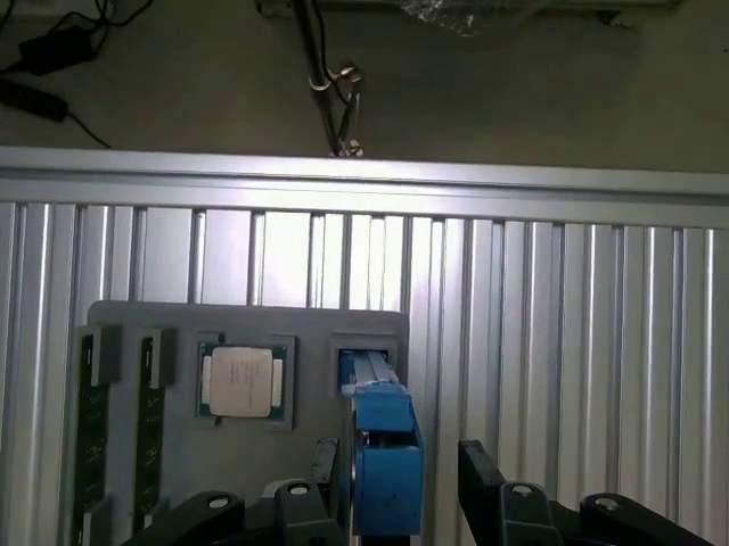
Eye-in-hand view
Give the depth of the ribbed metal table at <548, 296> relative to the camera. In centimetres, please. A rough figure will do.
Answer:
30cm
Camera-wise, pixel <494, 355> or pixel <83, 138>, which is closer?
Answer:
Pixel <494, 355>
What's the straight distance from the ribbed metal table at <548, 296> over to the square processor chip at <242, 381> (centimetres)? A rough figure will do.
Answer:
20cm
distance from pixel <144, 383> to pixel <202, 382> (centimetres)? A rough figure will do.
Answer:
3cm
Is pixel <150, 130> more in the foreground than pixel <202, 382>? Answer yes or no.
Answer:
No
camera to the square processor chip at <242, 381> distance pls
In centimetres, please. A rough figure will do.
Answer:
27cm
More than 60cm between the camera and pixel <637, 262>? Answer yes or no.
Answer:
No
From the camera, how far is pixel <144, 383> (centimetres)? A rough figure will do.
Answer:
26cm
